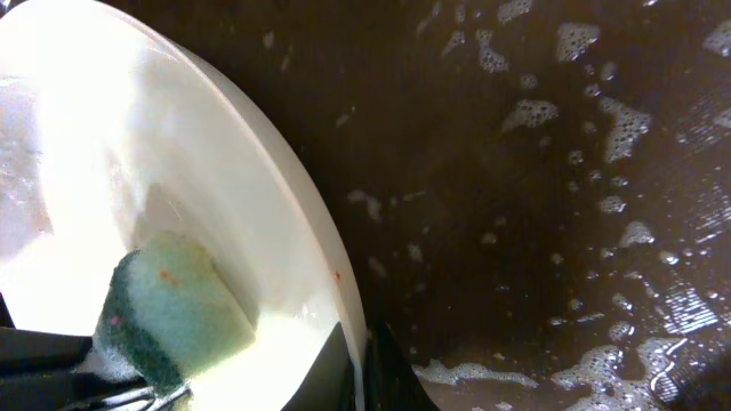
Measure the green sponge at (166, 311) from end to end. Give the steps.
True span ≈ 4.2 cm
Endpoints: (100, 353), (220, 279)
Span in the image = sqrt((220 - 100)^2 + (353 - 279)^2) = 141 px
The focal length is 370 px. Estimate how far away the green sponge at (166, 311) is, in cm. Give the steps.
Distance = focal length * true span / span in the image = 370 * 4.2 / 141 = 11.0 cm
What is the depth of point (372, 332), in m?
0.084
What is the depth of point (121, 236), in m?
0.137
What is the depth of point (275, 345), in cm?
10.8
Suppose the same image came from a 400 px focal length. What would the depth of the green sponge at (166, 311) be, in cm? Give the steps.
Distance = focal length * true span / span in the image = 400 * 4.2 / 141 = 11.9 cm
